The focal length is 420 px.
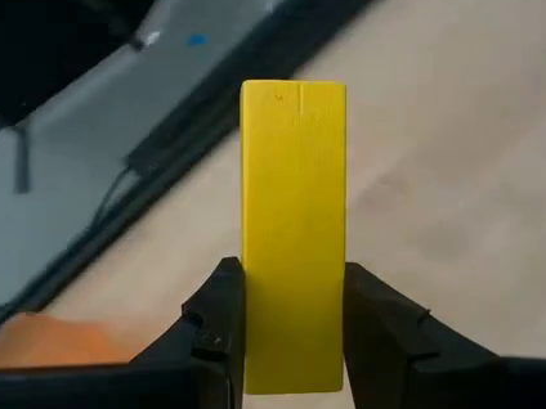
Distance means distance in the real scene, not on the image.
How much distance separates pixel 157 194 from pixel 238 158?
0.078 m

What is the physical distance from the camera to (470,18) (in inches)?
13.28

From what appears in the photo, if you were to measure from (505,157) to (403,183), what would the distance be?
0.073 meters

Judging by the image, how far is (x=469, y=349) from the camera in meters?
0.066

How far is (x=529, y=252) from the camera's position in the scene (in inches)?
11.40

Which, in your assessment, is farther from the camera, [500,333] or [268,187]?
[500,333]

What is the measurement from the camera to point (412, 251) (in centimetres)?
30.6

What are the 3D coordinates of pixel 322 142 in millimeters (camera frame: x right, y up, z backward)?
(11, 14, -94)

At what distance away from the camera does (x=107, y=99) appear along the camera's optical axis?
1.439 metres

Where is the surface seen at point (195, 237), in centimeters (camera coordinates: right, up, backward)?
(-6.5, -2.8, -34.6)

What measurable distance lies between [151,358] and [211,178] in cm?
29.9

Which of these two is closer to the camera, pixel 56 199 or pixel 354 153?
pixel 354 153

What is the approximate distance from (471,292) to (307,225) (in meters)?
0.243

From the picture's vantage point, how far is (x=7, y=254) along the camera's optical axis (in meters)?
1.393

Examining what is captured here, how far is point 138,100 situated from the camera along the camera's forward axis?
1407 millimetres

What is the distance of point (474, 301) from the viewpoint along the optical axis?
11.41 inches

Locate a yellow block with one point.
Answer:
(292, 239)

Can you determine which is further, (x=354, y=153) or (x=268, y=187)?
(x=354, y=153)
